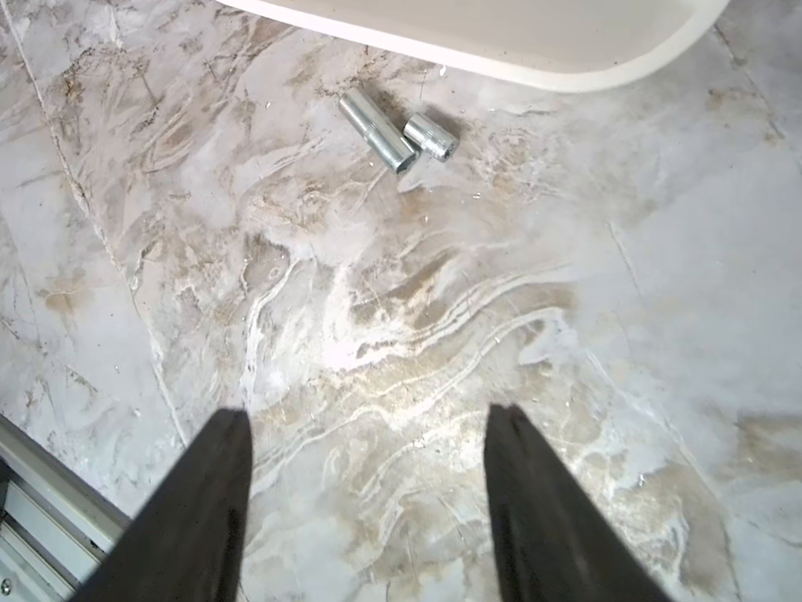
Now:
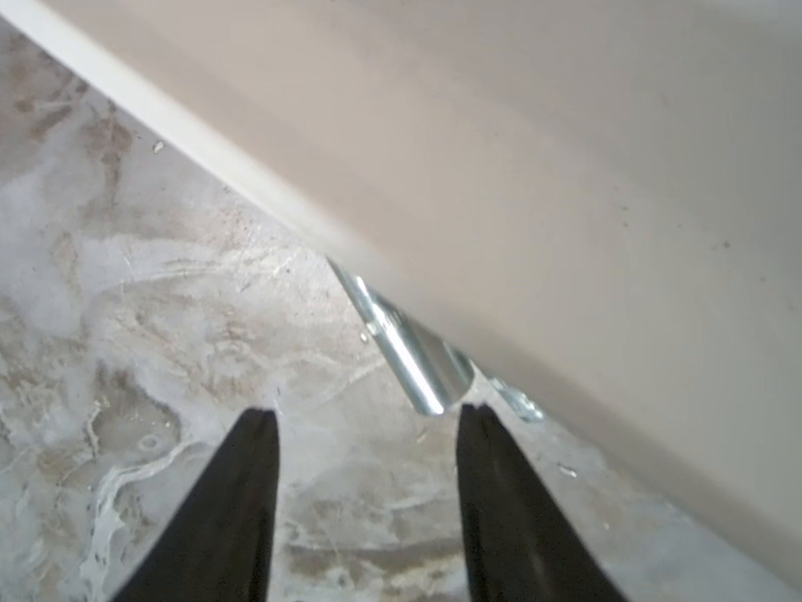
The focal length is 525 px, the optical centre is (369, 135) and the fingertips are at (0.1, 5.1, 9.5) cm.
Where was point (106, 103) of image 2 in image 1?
[243, 92]
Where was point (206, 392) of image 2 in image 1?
[300, 228]
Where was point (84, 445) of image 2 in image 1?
[239, 291]
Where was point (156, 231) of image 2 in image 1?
[270, 148]
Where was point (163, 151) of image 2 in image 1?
[271, 106]
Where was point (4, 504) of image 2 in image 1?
[195, 354]
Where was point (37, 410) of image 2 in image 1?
[213, 279]
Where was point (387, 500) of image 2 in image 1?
[397, 253]
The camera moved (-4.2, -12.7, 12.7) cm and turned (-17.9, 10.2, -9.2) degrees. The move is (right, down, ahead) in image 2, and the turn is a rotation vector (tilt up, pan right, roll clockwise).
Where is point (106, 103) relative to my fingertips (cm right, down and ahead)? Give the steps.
Match in image 1: (243, 92)
Lens distortion: small
Without the rotation = (243, 92) rotated by (17.9, -10.2, 9.2) degrees = (146, -124)
Shift in y = -124 - 103 = -227 px
Pixels from centre = -124 - 135 = -259 px
Depth = (focal length * move down - pixels from centre * move ahead) / shift = (525 * (-12.7) - (-259) * 12.7) / (-227) = (-6667.5 - (-3289.3)) / (-227) = -3378.2 / (-227) = 14.9 cm
Right of the camera = (x - centre x) * depth / focal length = (106 - 369) * 14.9 / 525 = -7.5 cm
Down from the camera = (y - centre y) * depth / focal length = (103 - 135) * 14.9 / 525 = -0.9 cm
Offset = (right, down, depth) - fingertips = (-7.5, -0.9, 14.9) - (0.1, 5.1, 9.5) = (-7.6, -6.0, 5.4) cm
Between the fingers? no
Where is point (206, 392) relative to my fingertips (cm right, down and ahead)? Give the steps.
Match in image 1: (300, 228)
Lens distortion: small
Without the rotation = (300, 228) rotated by (17.9, -10.2, 9.2) degrees = (200, 43)
Shift in y = 43 - 392 = -349 px
Pixels from centre = 43 - 135 = -92 px
Depth = (focal length * move down - pixels from centre * move ahead) / shift = (525 * (-12.7) - (-92) * 12.7) / (-349) = (-6667.5 - (-1168.4)) / (-349) = -5499.1 / (-349) = 15.8 cm
Right of the camera: about -4.9 cm
Down from the camera: about 7.2 cm
Offset = (right, down, depth) - fingertips = (-4.9, 7.2, 15.8) - (0.1, 5.1, 9.5) = (-5.0, 2.1, 6.3) cm
Between the fingers? no
